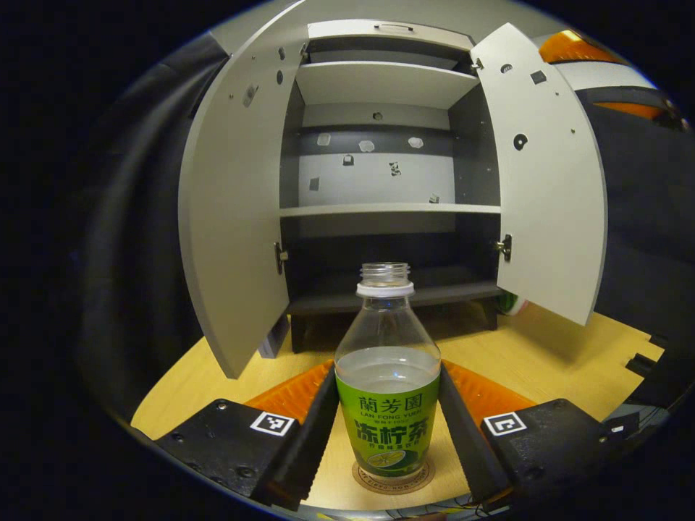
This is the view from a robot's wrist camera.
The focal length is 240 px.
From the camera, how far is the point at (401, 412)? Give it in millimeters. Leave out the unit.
95
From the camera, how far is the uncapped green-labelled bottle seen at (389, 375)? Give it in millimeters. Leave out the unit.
102
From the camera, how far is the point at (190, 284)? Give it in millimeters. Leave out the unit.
168
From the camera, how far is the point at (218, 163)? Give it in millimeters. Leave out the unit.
191
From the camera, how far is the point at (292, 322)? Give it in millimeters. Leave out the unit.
474
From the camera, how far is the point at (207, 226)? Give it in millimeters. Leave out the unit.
188
